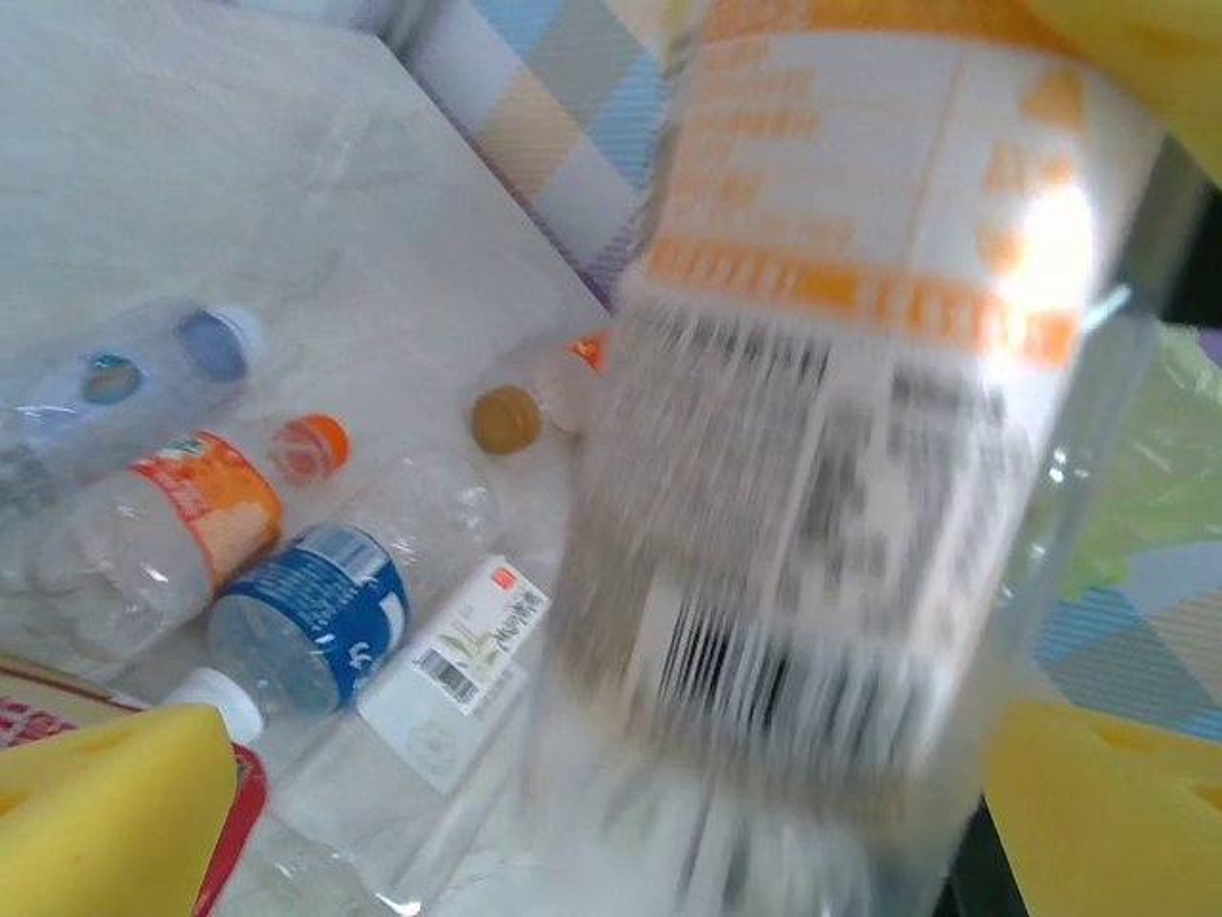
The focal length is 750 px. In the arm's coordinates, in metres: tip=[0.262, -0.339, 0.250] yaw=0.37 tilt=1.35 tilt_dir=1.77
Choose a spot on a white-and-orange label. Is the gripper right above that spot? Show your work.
White-and-orange label: pixel (226, 505)
Spot straight below the gripper: below the picture
Error right in the picture ≈ -0.045 m
Error up in the picture ≈ 0.148 m
Picture right, in the arm's axes = (cos(yaw), sin(yaw)) = (cos(0.37), sin(0.37)) = (0.932, 0.362)
Picture up, in the arm's axes = (-sin(yaw), cos(yaw)) = (-0.362, 0.932)
Move = error right × picture right + error up × picture up = -0.045 × (0.932, 0.362) + 0.148 × (-0.362, 0.932) = (-0.096, 0.122) m
Target = tip + move = (0.262, -0.339) + (-0.096, 0.122) = (0.166, -0.217) m
Length of the move = √((-0.096)² + 0.122²) = 0.155 m
Lined up (within 0.02 m)? 0.155 ≥ 0.02, so no
